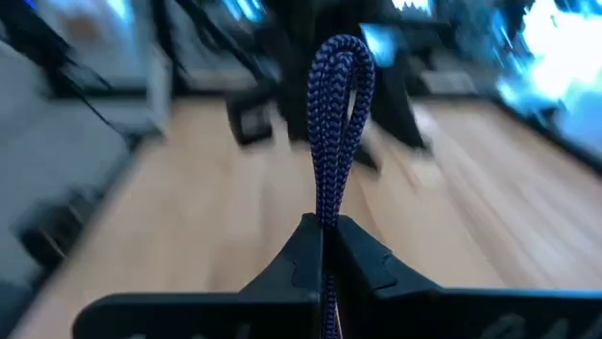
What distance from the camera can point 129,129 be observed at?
56.0 cm

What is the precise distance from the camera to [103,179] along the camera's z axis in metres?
0.436

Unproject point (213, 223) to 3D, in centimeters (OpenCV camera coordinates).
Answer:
(-10.4, 6.4, 37.0)

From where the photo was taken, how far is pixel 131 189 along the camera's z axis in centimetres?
41.5

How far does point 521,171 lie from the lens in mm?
494

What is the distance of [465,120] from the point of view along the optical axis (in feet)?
2.120

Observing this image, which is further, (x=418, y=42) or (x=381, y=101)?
(x=418, y=42)

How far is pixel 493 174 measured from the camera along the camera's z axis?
1.584 ft

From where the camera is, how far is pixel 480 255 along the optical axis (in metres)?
0.345

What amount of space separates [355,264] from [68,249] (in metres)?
0.355

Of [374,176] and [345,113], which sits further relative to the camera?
[374,176]

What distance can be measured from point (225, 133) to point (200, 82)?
8.43 inches

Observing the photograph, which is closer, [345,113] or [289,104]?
[345,113]

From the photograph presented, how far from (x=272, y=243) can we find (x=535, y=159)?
471mm

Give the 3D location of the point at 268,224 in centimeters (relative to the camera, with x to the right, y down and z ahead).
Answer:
(-3.9, 6.6, 37.2)

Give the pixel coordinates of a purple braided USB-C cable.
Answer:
(338, 105)

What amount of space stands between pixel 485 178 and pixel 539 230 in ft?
0.360

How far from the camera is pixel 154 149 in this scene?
50.4 cm
